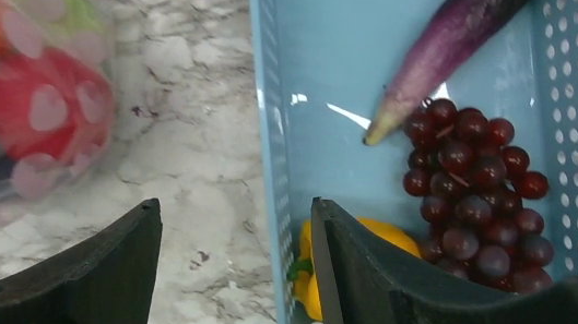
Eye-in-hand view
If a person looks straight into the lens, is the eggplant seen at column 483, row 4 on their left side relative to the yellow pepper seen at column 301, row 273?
yes

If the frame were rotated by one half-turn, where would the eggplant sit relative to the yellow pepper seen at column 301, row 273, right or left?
left

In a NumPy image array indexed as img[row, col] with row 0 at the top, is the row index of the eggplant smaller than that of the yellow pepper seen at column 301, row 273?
yes

